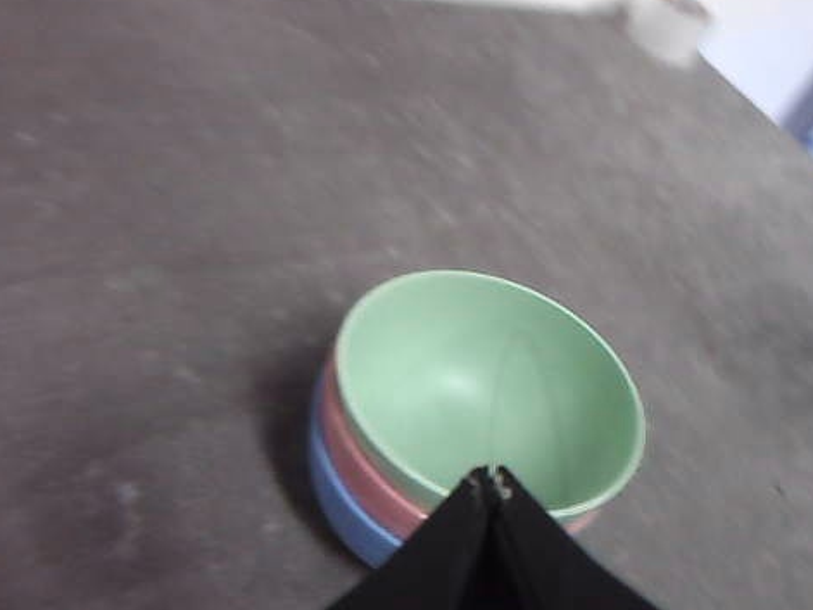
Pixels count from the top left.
* **tool-frame move to the blue bowl near column 370, row 541 (centimeters; positive means right and down and forward):** -5, +13, +18
* **lateral correction for the green bowl near column 466, row 368:** left
* **forward fingertip travel left to the green bowl near column 466, row 368 (centimeters):** 30
